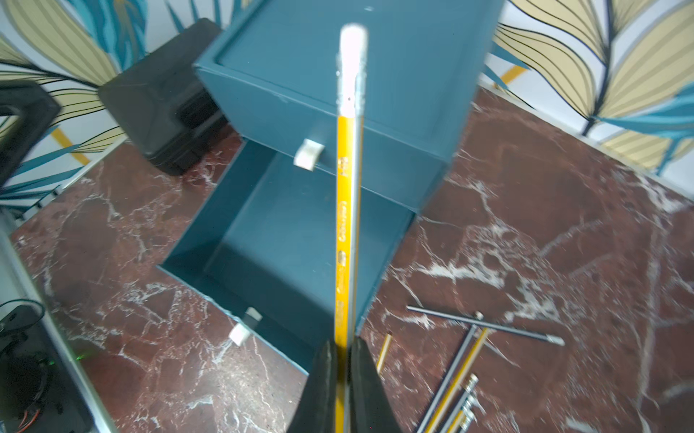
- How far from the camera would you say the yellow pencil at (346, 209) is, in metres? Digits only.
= 0.076
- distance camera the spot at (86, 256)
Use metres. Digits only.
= 0.371
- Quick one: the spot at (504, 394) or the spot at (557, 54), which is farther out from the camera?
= spot at (557, 54)
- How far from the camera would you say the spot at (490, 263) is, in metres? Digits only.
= 0.333
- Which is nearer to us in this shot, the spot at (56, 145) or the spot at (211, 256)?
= spot at (211, 256)
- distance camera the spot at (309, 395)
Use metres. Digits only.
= 0.067
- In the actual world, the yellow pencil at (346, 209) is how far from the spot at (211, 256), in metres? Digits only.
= 0.255
